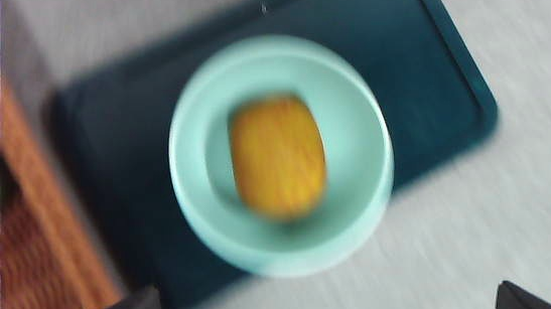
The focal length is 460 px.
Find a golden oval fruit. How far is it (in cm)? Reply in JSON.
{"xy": [277, 156], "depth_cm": 26.4}
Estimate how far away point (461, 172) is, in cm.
32.9
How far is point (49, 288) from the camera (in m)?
0.278
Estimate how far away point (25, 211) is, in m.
0.278
